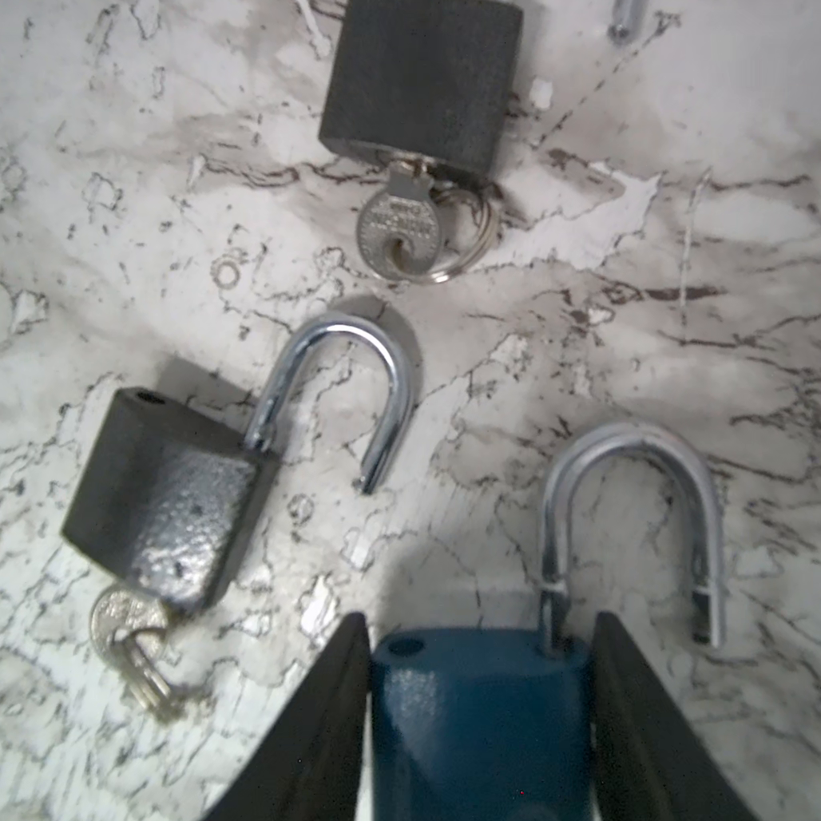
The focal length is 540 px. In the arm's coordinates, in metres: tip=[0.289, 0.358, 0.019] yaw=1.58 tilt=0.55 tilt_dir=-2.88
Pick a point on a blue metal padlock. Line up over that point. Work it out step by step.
Blue metal padlock: at (479, 729)
Going straight down, the gripper lands at: (478, 647)
Error right in the image: about 0.002 m
Error up in the image: about -0.006 m
Image right, in the arm's axes = (cos(yaw), sin(yaw)) = (cos(1.58), sin(1.58)) = (-0.009, 1.000)
Image up, in the arm's axes = (-sin(yaw), cos(yaw)) = (-1.000, -0.009)
Move = error right * image right + error up * image up = 0.002 * (-0.009, 1.000) + (-0.006) * (-1.000, -0.009) = (0.006, 0.002) m
New position = tip + move = (0.289, 0.358) + (0.006, 0.002) = (0.295, 0.360) m
Length of the move = sqrt(0.006^2 + 0.002^2) = 0.006 m
Lined up already (within 0.02 m)? 0.006 < 0.02, so yes
